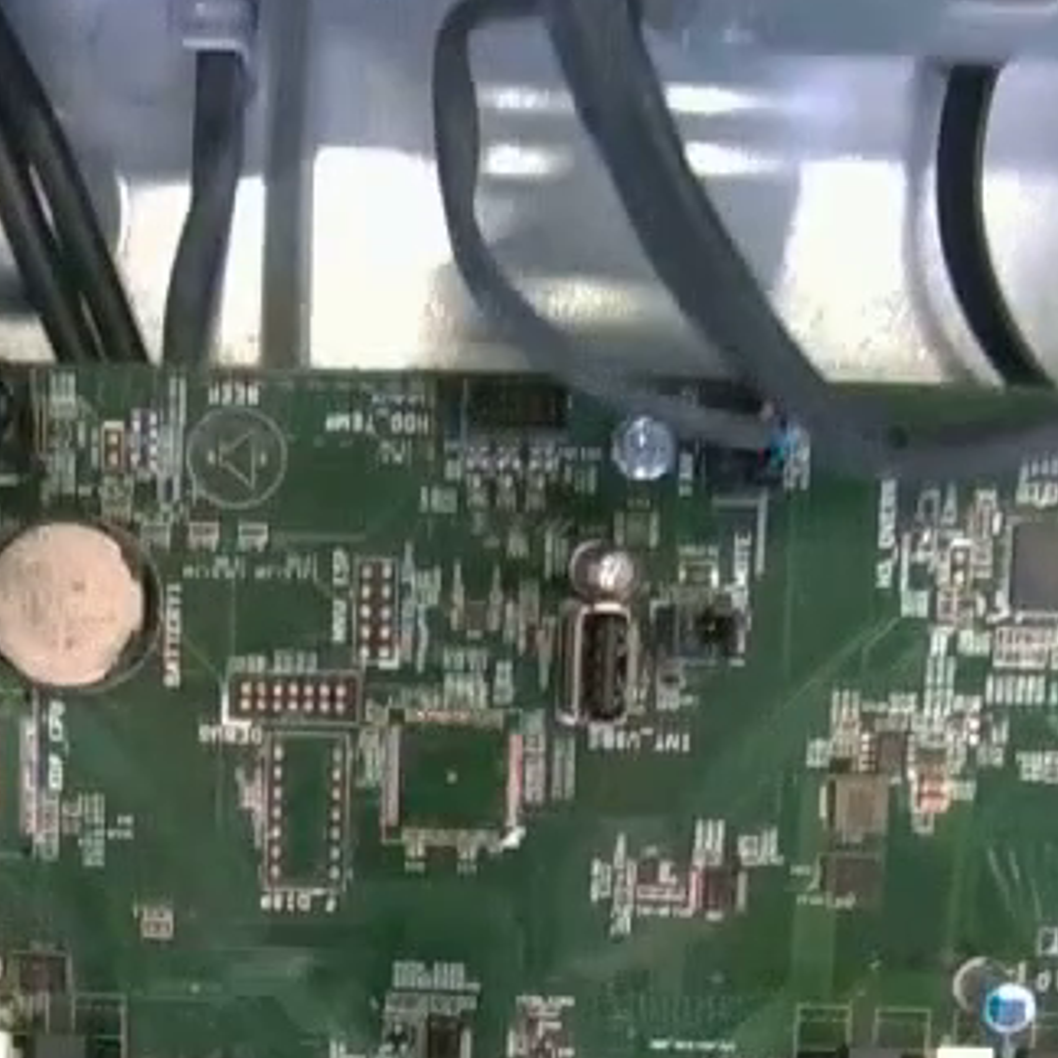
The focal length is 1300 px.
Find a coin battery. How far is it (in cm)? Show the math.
Position in the image: (66, 605)
Opposite edges: (8, 661), (123, 545)
Size in the image = √((123 - 8)² + (661 - 545)²) = 163 px
Actual size ≈ 2.0 cm
Depth = focal length × actual size / size in the image = 1300 × 2.0 / 163 = 16.0 cm
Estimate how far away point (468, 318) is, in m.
0.173
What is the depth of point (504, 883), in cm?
16.5
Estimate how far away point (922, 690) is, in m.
0.162
